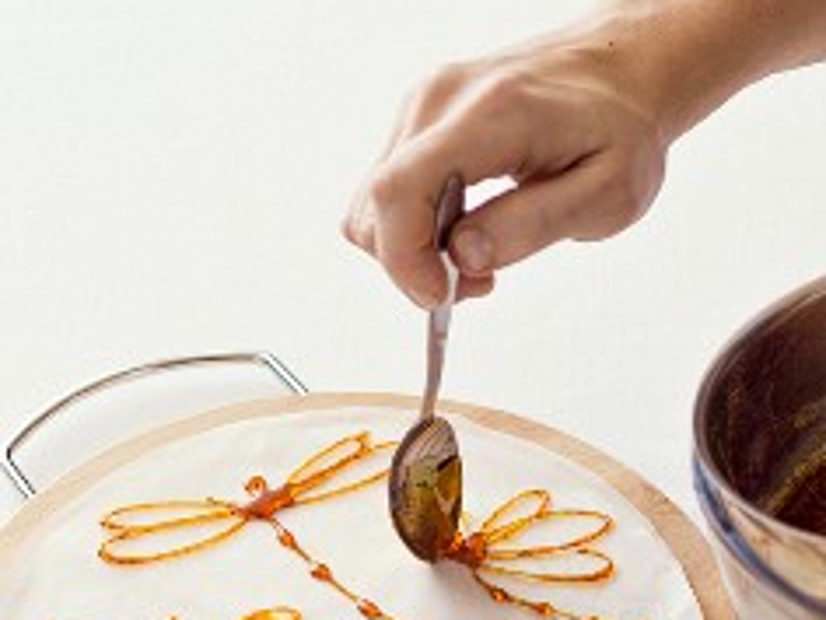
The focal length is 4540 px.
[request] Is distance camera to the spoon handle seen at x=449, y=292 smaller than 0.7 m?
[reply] No.
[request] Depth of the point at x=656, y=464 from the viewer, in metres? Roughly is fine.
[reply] 1.7 m.
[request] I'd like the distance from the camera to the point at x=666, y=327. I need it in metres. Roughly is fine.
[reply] 1.8 m.
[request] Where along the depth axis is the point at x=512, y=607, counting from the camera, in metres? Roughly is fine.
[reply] 1.6 m.
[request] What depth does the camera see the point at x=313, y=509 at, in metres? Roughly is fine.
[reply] 1.7 m.
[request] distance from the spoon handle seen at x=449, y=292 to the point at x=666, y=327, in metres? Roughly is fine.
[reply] 0.2 m.
